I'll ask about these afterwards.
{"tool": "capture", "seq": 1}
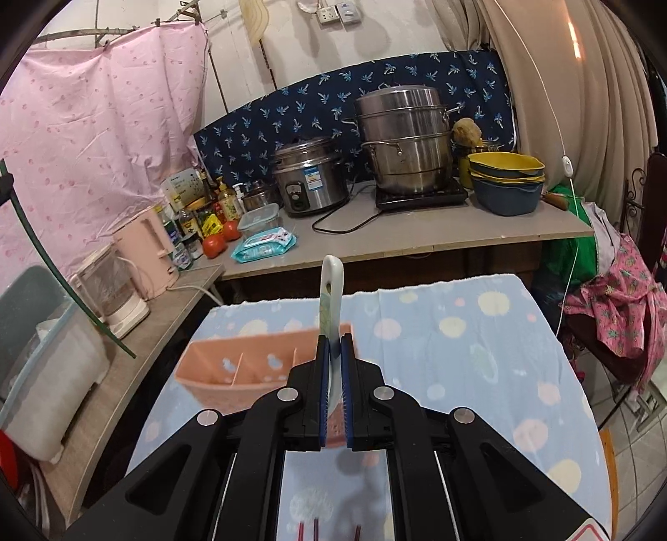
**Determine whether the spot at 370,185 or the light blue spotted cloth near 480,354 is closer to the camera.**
light blue spotted cloth near 480,354

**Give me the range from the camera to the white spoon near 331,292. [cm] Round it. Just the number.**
11

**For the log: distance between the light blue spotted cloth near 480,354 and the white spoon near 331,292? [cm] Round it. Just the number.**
32

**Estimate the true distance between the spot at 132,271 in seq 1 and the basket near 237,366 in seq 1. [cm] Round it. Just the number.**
60

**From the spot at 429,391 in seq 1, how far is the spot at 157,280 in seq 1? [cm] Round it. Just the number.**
75

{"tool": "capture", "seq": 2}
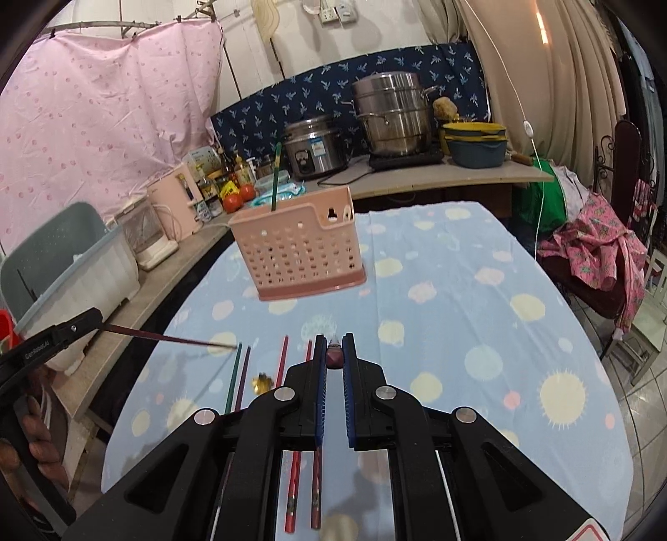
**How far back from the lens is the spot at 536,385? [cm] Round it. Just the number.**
19

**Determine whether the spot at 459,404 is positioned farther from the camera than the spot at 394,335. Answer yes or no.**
no

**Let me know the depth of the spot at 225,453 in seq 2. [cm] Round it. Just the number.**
6

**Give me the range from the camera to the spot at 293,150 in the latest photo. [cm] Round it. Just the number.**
97

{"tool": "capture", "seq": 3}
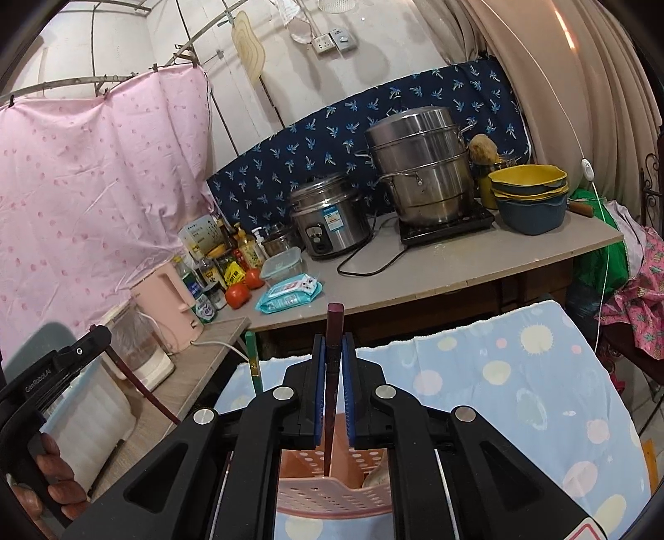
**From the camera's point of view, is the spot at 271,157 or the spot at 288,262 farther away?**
spot at 271,157

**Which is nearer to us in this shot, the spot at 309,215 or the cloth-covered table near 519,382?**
cloth-covered table near 519,382

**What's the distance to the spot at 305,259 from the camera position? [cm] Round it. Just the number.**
96

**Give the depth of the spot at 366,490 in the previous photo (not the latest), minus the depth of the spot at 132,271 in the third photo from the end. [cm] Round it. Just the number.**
-42

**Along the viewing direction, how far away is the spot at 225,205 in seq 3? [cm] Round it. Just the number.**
120

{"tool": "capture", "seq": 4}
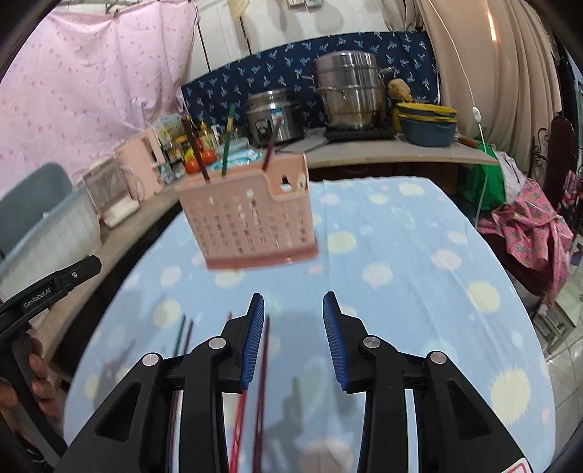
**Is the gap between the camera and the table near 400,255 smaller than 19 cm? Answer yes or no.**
no

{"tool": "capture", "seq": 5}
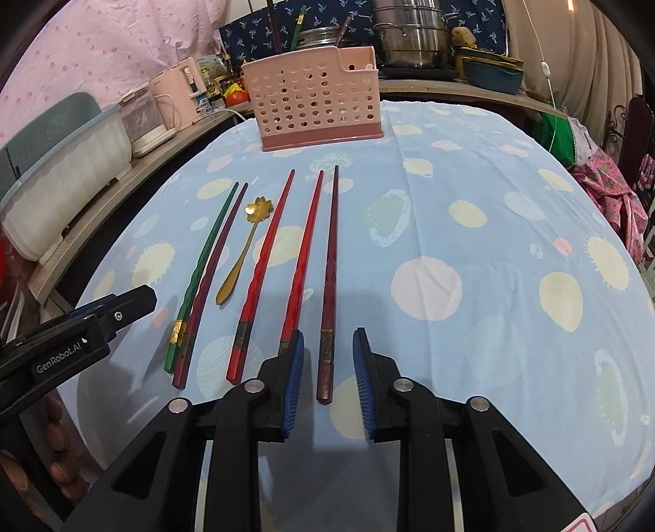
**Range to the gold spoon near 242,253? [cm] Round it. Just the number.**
20

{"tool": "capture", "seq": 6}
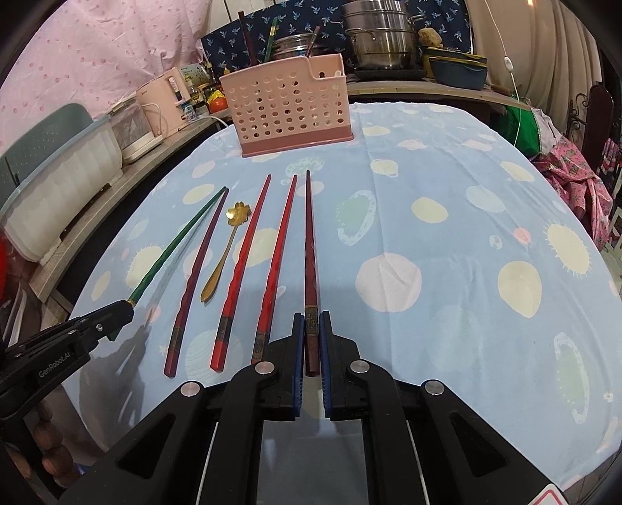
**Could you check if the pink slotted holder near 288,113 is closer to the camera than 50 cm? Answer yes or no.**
yes

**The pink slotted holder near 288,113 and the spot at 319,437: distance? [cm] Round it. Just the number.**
38

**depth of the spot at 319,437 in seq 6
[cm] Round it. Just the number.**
10

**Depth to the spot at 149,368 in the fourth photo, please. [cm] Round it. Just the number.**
6

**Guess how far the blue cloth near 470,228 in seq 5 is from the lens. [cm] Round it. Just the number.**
18

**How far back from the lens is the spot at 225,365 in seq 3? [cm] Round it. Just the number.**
58

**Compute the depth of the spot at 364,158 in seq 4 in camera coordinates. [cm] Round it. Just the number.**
62

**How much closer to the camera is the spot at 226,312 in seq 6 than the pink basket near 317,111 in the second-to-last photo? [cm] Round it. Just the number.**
14

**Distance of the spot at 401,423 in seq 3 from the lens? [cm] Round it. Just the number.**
6

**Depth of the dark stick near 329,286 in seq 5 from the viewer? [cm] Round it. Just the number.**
16

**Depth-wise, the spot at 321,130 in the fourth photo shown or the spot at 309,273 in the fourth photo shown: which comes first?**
spot at 309,273 in the fourth photo shown

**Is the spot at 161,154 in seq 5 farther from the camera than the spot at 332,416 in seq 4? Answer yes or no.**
yes

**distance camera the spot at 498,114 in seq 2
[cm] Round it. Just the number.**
81

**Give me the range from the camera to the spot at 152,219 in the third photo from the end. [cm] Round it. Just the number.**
53

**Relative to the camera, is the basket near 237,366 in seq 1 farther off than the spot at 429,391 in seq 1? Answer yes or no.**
no

